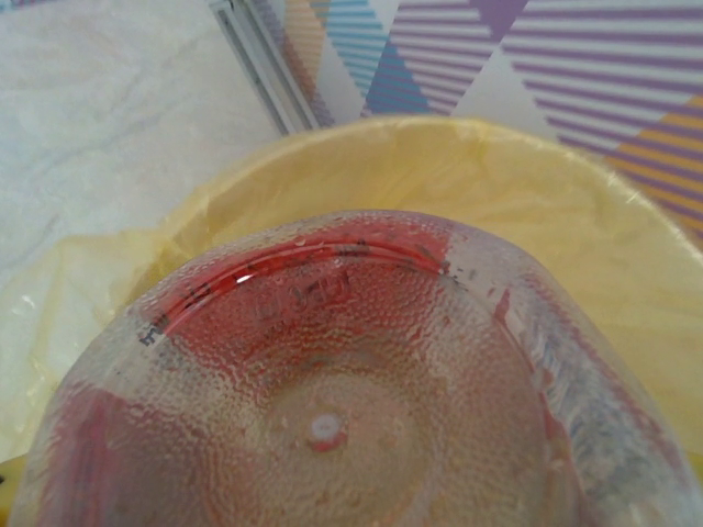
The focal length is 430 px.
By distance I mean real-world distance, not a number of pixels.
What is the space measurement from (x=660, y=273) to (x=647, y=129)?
66mm

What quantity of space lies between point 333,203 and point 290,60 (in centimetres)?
38.9

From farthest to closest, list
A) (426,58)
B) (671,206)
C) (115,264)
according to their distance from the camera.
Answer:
(426,58) → (671,206) → (115,264)

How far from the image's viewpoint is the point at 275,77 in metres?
0.513

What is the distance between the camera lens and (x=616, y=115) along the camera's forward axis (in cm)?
20.4

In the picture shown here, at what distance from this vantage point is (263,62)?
0.513m

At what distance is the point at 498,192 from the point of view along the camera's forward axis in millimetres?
210

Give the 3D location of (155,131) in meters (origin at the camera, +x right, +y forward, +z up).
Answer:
(-0.205, 0.461, 0.144)

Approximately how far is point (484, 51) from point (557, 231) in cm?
12.4

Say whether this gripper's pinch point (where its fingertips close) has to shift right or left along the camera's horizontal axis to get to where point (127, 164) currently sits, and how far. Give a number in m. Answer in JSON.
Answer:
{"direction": "left", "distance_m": 0.229}

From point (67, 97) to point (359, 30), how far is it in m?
0.318

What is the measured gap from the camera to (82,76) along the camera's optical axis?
1.516 ft

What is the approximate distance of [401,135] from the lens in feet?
0.562

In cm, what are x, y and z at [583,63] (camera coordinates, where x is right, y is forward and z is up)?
(11.5, 20.8, 9.8)

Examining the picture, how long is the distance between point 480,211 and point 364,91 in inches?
9.62

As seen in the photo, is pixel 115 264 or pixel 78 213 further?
pixel 78 213

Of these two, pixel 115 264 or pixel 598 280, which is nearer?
pixel 115 264

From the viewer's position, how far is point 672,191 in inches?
7.70

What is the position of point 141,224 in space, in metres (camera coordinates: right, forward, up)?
(-0.208, 0.435, 0.041)

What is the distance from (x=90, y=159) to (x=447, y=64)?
366 millimetres

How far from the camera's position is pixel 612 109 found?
204mm

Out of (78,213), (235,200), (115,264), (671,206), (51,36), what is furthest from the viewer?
(51,36)

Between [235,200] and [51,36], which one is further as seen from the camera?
[51,36]

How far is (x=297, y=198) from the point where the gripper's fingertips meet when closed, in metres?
0.121

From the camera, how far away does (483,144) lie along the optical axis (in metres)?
0.178

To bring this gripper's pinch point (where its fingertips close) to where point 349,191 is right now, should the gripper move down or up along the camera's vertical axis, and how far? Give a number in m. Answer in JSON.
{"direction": "up", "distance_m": 0.070}

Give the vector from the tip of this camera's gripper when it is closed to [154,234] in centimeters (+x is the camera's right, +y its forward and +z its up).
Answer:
(-6.4, 4.6, 4.5)
